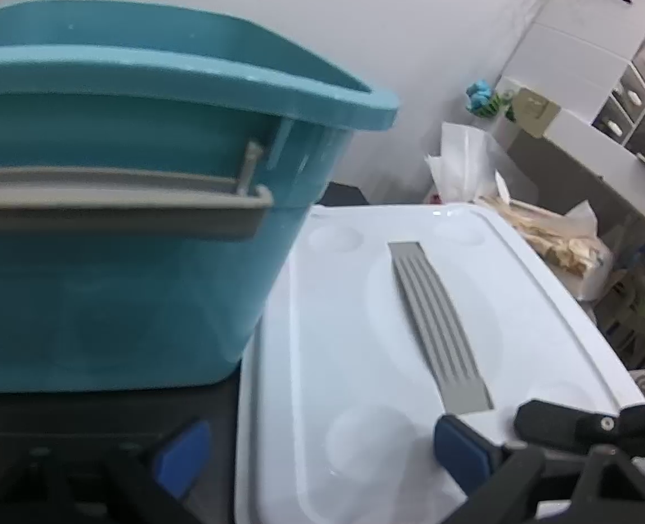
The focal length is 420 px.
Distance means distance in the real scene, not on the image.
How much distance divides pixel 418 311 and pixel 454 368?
0.132 feet

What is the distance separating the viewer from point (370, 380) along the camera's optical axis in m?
0.18

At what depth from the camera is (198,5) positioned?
1.106 ft

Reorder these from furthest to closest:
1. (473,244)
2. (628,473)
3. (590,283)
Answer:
(590,283), (473,244), (628,473)

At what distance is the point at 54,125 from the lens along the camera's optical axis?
8.3 centimetres

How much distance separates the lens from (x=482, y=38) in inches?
16.83

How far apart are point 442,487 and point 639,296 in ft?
2.19

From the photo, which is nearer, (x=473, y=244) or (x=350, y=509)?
(x=350, y=509)

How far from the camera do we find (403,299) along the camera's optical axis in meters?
0.23

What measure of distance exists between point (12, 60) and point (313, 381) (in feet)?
0.56

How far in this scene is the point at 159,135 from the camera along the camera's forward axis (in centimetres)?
9.8

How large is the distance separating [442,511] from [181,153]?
147 millimetres

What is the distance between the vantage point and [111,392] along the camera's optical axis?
17.2 centimetres

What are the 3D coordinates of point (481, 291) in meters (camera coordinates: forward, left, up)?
(0.232, -0.095, -0.016)

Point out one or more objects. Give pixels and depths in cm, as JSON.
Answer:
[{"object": "teal storage bin", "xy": [90, 266], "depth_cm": 12.0}, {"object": "grey handle strip", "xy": [437, 322], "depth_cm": 20.8}]

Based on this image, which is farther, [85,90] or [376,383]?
[376,383]

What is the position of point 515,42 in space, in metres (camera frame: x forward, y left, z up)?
(0.436, -0.244, 0.293)

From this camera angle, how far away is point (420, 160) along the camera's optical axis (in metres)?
0.52
